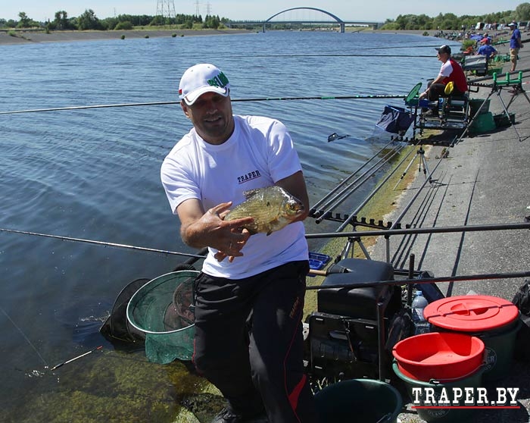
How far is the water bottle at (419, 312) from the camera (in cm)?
390.7
